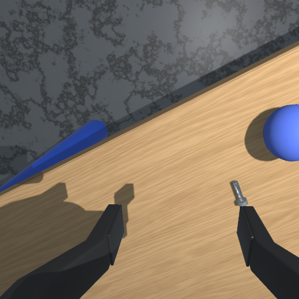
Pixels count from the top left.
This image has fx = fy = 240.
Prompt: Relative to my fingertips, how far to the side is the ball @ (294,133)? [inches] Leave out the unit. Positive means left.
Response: -3.7

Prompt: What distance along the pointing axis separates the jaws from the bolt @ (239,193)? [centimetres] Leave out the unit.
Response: 14.6

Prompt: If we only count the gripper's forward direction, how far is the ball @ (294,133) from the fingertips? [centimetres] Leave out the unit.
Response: 10.6

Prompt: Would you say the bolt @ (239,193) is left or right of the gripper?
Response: right

